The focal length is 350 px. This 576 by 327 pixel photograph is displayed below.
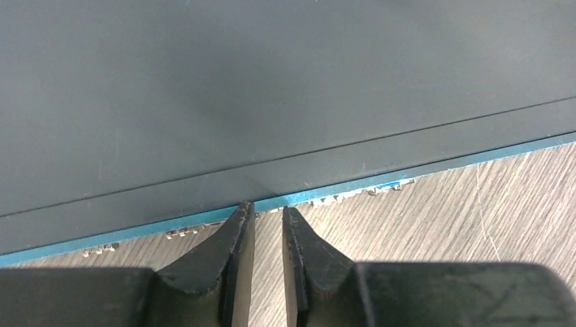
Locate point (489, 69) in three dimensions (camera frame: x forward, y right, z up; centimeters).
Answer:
(16.3, 9.1, 4.3)

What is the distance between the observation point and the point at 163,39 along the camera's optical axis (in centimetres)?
14.5

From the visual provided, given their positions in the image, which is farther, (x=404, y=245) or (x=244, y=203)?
(x=404, y=245)

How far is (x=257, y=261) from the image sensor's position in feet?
0.627

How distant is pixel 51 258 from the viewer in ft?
0.518

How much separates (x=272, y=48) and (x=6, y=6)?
4.32 inches

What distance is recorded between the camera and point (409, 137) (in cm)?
15.9

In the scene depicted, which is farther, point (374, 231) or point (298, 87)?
point (374, 231)

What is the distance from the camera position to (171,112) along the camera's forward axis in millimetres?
146

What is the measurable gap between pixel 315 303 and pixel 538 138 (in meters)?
0.169

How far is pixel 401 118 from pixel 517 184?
0.341 feet

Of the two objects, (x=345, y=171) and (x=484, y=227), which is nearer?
(x=345, y=171)

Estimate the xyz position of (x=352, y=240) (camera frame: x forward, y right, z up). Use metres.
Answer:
(0.198, 0.036, -0.043)

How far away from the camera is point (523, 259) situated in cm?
21.1

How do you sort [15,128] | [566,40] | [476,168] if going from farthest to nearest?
[476,168]
[566,40]
[15,128]

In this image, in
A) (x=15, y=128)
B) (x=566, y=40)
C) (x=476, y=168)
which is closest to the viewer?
(x=15, y=128)

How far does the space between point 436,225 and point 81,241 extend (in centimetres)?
18.2

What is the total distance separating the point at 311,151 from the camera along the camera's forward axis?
154 mm

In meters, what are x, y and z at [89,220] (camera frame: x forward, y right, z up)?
(0.141, -0.083, -0.024)

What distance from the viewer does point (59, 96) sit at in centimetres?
14.0

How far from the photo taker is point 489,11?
163 millimetres

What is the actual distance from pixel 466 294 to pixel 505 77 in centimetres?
16.4

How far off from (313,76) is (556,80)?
11.4 cm
